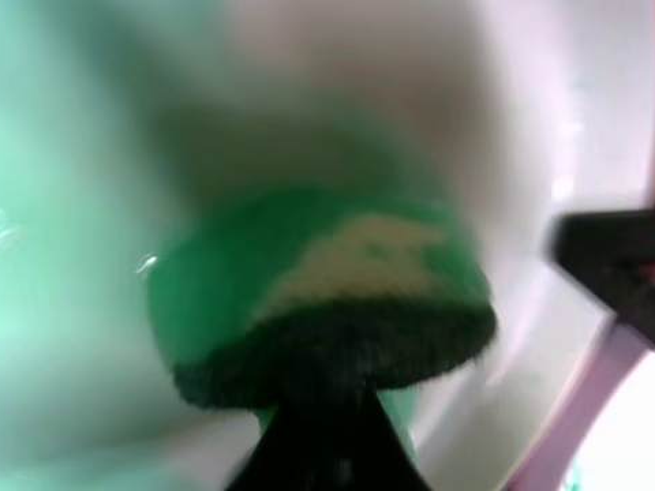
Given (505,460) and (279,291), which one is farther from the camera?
(505,460)

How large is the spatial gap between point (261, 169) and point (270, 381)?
0.04 meters

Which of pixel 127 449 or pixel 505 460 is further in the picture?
pixel 505 460

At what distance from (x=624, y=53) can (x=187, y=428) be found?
0.462 feet

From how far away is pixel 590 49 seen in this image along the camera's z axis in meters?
0.11

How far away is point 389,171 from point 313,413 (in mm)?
50

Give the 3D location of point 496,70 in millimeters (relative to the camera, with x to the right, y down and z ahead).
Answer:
(37, -38, 95)

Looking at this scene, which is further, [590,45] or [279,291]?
[590,45]

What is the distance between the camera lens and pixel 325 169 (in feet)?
0.29

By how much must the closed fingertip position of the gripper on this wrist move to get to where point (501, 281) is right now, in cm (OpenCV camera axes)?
(5.1, -2.3, 3.5)

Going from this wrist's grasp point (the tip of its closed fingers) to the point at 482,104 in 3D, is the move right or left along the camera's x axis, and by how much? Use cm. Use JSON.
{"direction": "right", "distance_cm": 3.4}

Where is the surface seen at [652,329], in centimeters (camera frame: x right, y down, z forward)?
(8.0, 2.1, 10.7)

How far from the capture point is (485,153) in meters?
0.10

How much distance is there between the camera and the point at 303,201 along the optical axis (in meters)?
0.09

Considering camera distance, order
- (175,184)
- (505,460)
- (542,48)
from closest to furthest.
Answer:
(175,184), (542,48), (505,460)

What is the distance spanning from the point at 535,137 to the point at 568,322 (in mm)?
75

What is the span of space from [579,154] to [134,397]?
12.6 centimetres

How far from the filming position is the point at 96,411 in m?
0.08

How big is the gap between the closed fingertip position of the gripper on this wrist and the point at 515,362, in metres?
0.09

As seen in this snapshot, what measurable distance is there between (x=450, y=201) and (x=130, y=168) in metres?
0.07

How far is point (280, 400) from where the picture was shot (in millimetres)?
81

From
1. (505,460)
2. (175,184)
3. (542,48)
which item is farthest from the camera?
(505,460)

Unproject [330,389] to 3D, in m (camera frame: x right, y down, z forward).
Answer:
(0.001, 0.026, 0.080)

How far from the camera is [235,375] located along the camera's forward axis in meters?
0.08

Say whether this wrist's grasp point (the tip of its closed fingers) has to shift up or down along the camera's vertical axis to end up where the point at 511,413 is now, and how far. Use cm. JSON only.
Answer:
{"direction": "down", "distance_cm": 2.9}

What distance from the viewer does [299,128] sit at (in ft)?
0.27

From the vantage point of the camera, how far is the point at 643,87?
122mm
